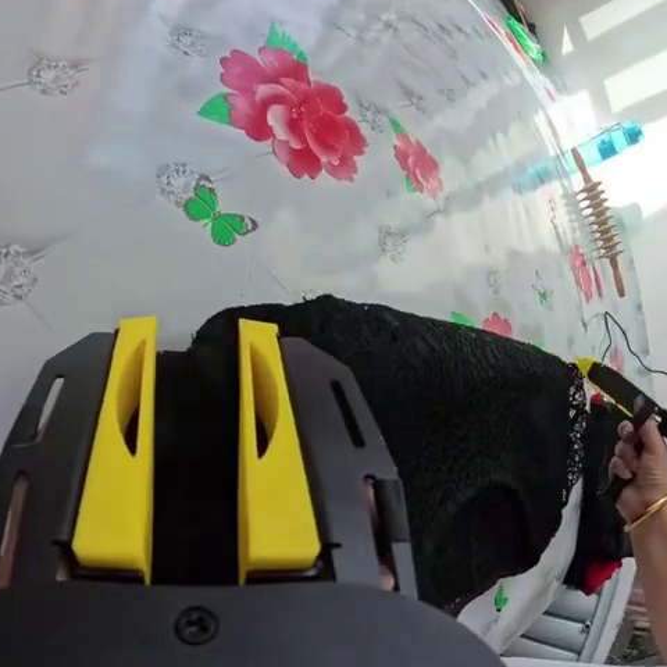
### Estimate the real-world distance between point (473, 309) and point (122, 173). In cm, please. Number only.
34.8

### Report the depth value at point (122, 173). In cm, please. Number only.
18.7

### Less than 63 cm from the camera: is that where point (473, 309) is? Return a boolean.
True

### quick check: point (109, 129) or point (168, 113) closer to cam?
point (109, 129)

